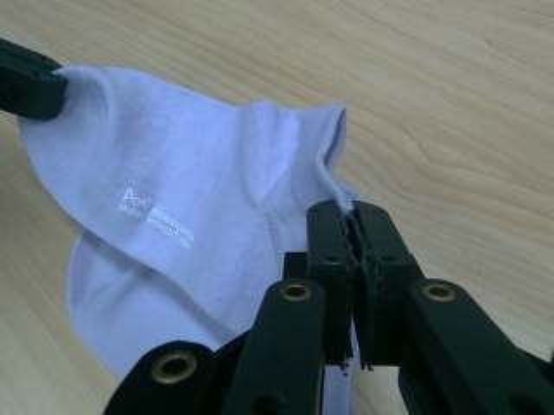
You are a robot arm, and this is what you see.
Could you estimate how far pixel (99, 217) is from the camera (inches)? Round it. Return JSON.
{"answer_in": 7}
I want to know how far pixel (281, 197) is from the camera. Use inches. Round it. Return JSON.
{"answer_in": 5}
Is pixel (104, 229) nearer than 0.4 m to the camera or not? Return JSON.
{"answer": true}
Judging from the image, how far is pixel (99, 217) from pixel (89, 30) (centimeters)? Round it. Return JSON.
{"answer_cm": 24}
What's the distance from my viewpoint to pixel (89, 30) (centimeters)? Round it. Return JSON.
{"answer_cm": 33}
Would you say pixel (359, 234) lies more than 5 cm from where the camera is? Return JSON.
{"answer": true}
